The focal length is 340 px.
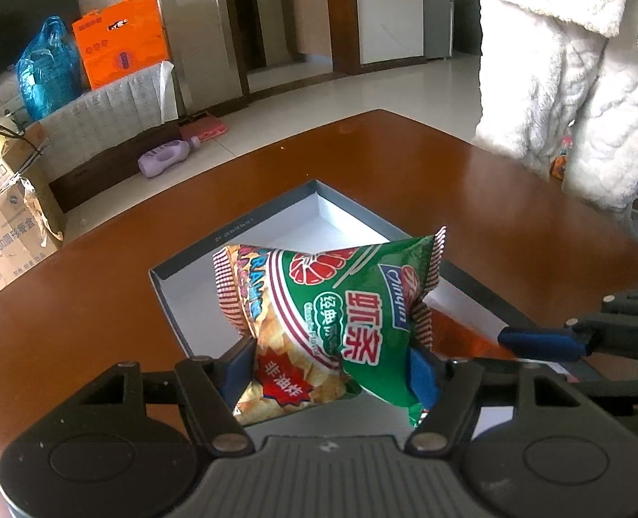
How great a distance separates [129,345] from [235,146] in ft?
5.036

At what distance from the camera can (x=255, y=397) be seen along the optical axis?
119 millimetres

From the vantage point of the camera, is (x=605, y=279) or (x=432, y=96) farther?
(x=432, y=96)

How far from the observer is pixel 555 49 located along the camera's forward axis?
0.334 metres

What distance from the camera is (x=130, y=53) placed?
3.887 feet

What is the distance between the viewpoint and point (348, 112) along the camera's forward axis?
71.06 inches

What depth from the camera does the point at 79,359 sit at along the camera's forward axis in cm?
23.8

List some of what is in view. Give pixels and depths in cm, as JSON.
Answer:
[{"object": "puffy green snack bag", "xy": [358, 304], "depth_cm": 12.0}, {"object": "white fleecy coat", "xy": [569, 74], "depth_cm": 35.6}]

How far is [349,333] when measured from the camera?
114mm

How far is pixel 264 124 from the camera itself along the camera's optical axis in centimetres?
177.1

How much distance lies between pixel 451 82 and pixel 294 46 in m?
1.782

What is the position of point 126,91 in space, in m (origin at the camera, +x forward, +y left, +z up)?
(1.266, 0.935, 0.808)

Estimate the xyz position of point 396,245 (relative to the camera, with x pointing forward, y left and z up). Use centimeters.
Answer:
(15.2, -3.6, 0.6)

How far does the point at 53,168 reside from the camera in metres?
1.240

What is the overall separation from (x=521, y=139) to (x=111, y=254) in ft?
2.120

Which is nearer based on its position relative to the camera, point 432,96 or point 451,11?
point 432,96

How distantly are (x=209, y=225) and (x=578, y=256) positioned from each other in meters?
0.397

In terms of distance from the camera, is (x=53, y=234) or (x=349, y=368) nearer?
(x=349, y=368)
